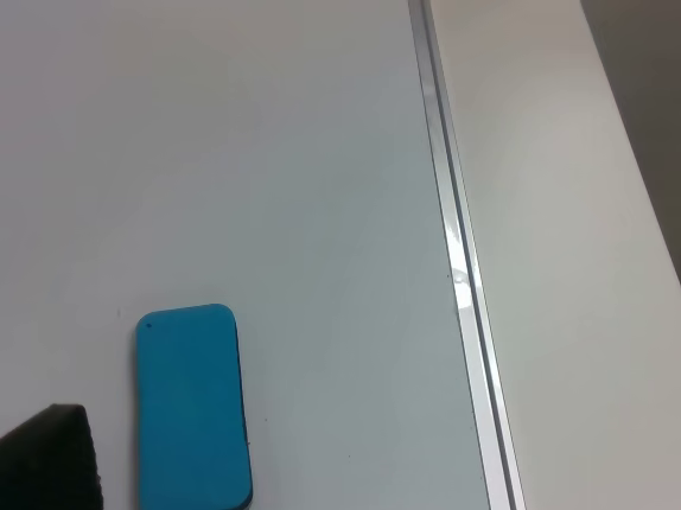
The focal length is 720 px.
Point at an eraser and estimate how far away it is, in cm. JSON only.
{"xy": [192, 413], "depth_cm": 38.2}
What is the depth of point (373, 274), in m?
0.474
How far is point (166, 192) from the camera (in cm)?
49.7
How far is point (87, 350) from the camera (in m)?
0.418
